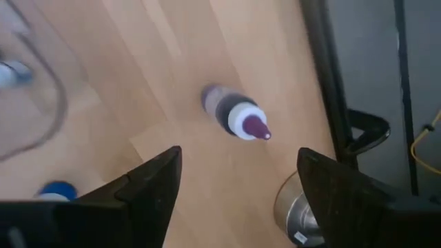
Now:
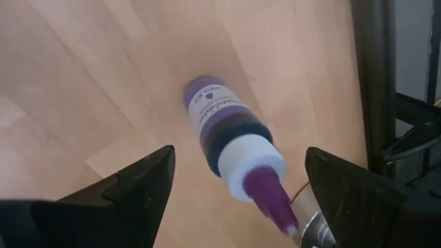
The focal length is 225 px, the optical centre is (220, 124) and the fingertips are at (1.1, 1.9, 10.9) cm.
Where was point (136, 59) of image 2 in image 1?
[174, 71]
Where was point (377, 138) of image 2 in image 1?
[340, 138]
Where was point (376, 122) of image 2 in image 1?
[337, 125]
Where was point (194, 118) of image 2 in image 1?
[210, 109]
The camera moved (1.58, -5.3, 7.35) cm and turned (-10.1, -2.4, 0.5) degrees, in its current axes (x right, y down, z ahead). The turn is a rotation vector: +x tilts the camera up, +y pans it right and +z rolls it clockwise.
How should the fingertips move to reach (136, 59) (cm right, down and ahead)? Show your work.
Same point in image 1: (174, 71)
Lens distortion: small
With the camera's turn undone = (174, 71) rotated by (10.1, 2.4, -0.5) degrees = (181, 28)
Parallax in x = 181 - 136 = 45 px
Pixels from centre = 181 - 220 = -39 px
Depth = (focal length * move right - pixels from centre * move ahead) / parallax = (225 * 1.58 - (-39) * 7.35) / 45 = (355.5 - (-286.65)) / 45 = 642.15 / 45 = 14.3 cm
Right of the camera = (x - centre x) * depth / focal length = (136 - 220) * 14.3 / 225 = -5.3 cm
Down from the camera = (y - centre y) * depth / focal length = (59 - 124) * 14.3 / 225 = -4.1 cm
Offset = (right, down, depth) - fingertips = (-5.3, -4.1, 14.3) - (1.1, 1.9, 10.9) = (-6.4, -6.0, 3.4) cm
Between the fingers? no
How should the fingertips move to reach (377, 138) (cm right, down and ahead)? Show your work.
Same point in image 1: (340, 138)
Lens distortion: small
With the camera's turn undone = (340, 138) rotated by (10.1, 2.4, -0.5) degrees = (353, 97)
Parallax in y = 97 - 138 = -41 px
Pixels from centre = 97 - 124 = -27 px
Depth = (focal length * move down - pixels from centre * move ahead) / parallax = (225 * (-5.3) - (-27) * 7.35) / (-41) = (-1192.5 - (-198.45)) / (-41) = -994.05 / (-41) = 24.2 cm
Right of the camera ≈ 17.1 cm
Down from the camera ≈ 1.5 cm
Offset = (right, down, depth) - fingertips = (17.1, 1.5, 24.2) - (1.1, 1.9, 10.9) = (16.0, -0.4, 13.3) cm
Between the fingers? no
